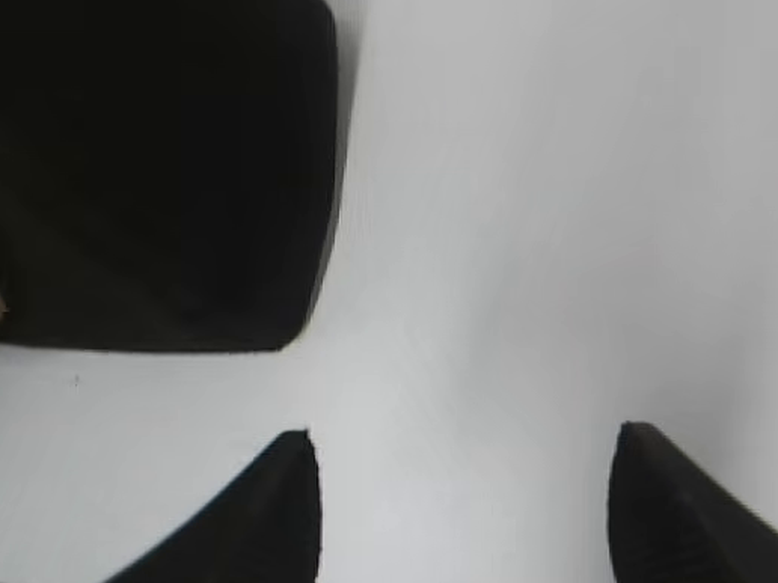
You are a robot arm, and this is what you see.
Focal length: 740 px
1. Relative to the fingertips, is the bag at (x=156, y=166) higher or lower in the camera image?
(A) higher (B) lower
(A) higher
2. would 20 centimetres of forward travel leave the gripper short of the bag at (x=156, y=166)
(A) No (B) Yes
(A) No
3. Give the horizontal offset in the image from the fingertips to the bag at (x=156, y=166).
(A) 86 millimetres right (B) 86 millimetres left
(B) 86 millimetres left
